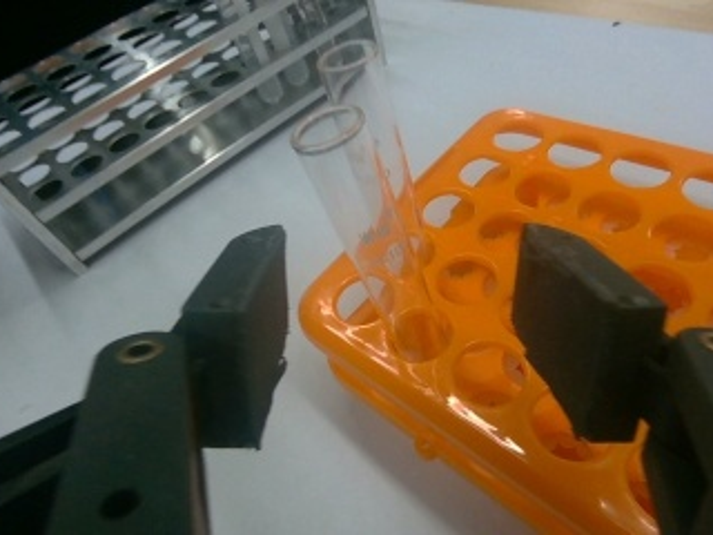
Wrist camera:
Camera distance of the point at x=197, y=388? The point at x=197, y=388 appears at a camera distance of 74mm.
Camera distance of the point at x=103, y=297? The point at x=103, y=297 appears at a camera distance of 254mm.
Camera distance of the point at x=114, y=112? The point at x=114, y=112 appears at a camera distance of 277mm.
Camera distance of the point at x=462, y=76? The point at x=462, y=76 appears at a camera distance of 309mm.
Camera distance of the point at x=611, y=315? The point at x=611, y=315 appears at a camera distance of 68mm.
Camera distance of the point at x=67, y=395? The point at x=67, y=395 appears at a camera distance of 218mm.
